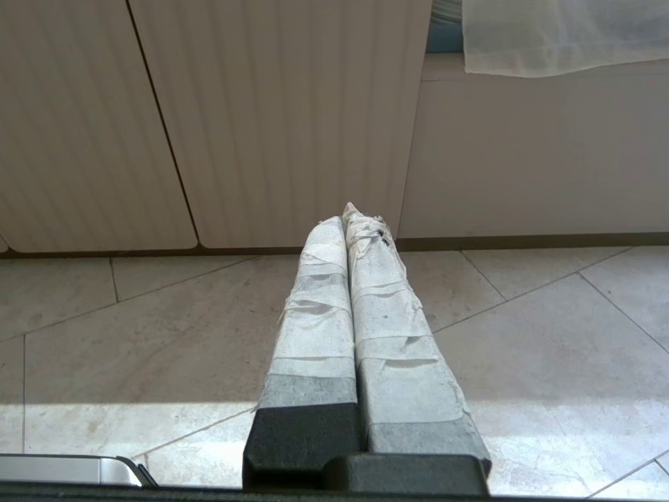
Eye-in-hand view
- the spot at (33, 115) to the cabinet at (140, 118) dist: 17.5 centimetres
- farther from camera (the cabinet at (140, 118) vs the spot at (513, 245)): the spot at (513, 245)
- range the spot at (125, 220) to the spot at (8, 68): 32.6 centimetres
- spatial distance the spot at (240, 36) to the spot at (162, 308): 54.0 centimetres
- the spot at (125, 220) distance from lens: 87.4 centimetres
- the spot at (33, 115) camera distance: 69.4 centimetres
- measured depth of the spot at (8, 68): 63.6 centimetres
